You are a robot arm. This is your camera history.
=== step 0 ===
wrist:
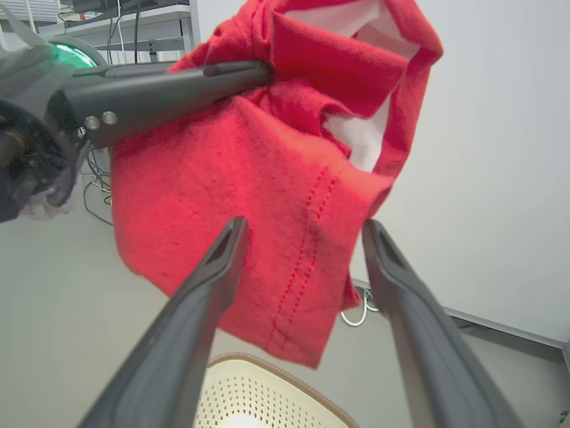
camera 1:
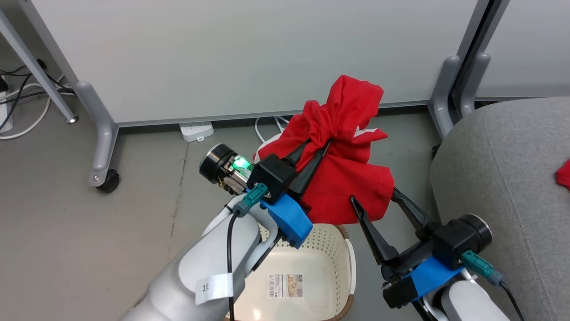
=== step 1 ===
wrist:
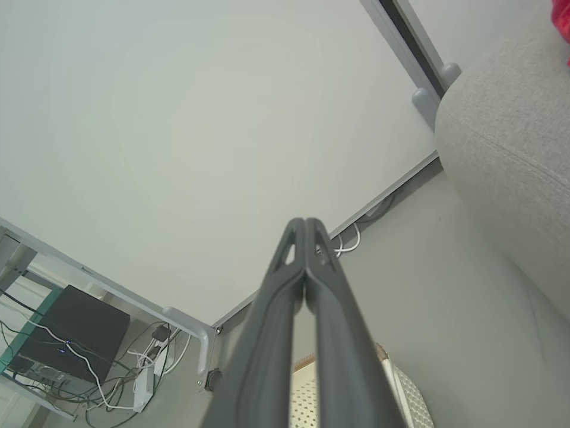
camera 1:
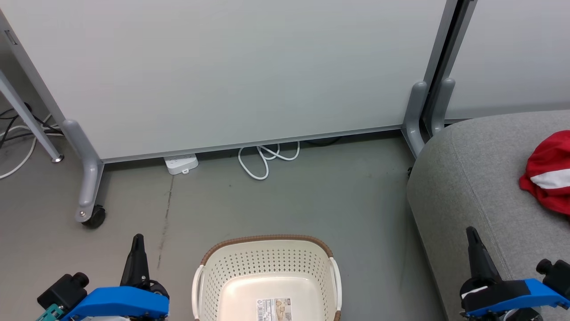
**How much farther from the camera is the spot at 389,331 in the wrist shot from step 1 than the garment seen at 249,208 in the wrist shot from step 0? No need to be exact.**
49cm

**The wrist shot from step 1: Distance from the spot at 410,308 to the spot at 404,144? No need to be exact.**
about 39cm

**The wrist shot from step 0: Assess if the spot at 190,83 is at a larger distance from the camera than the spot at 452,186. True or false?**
false

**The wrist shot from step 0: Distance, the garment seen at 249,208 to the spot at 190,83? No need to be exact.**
about 5cm

